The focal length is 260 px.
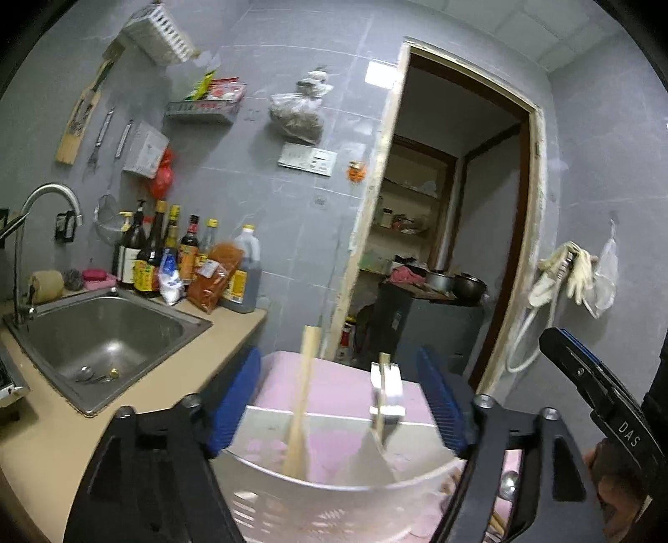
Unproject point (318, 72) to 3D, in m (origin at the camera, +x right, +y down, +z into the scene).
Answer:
(-0.058, -0.708, 0.648)

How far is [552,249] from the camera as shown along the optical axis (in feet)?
2.660

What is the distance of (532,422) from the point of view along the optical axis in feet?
0.226

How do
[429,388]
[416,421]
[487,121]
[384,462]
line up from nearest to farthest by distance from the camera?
[429,388] < [384,462] < [416,421] < [487,121]

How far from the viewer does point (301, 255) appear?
0.794 metres

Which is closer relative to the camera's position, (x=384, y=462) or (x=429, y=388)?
(x=429, y=388)

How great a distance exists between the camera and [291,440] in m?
0.161

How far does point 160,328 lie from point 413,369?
117.5 cm

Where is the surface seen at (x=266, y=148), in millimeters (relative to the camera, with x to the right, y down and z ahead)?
(-226, -437, 740)

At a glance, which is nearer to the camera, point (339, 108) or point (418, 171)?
point (339, 108)

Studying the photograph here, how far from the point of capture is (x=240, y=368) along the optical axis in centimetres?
9.6

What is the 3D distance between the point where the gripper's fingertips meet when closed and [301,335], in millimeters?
720

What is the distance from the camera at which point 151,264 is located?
1.823 ft

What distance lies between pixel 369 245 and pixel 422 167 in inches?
34.94

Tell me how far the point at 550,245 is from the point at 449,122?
4.881ft

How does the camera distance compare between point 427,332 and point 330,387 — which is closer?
point 330,387

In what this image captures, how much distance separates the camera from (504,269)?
3.883ft

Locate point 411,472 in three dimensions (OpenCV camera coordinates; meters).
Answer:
(0.065, 0.162, 0.168)

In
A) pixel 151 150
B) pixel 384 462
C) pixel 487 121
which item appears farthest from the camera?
pixel 487 121

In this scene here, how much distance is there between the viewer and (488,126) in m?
1.423

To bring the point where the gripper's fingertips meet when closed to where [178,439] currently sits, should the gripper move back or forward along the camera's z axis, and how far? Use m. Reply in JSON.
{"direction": "back", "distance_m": 0.073}

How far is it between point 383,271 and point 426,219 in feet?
2.092

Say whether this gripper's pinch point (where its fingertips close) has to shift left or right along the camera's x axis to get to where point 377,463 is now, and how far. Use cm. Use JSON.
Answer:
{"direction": "right", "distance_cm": 3.2}

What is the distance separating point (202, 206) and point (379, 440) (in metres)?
0.843

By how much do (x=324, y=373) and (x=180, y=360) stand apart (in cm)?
27.2

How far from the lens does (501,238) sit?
4.132 ft

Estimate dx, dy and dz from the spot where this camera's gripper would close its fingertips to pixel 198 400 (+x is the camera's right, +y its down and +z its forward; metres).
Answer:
(-0.049, 0.008, -0.055)
